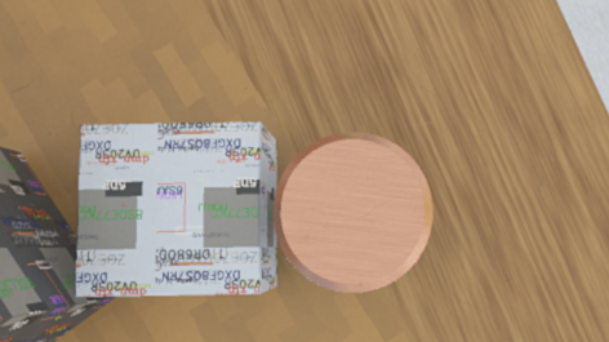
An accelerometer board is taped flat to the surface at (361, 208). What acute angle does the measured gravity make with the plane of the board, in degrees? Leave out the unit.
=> 90
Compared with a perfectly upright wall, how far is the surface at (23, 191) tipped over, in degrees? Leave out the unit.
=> 0
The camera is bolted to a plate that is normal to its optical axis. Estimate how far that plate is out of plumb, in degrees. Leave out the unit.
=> 83
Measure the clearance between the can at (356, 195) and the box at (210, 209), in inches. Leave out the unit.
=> 0.4
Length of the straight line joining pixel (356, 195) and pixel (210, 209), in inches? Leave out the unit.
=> 3.1
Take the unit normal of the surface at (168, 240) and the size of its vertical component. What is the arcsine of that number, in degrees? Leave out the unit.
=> 90
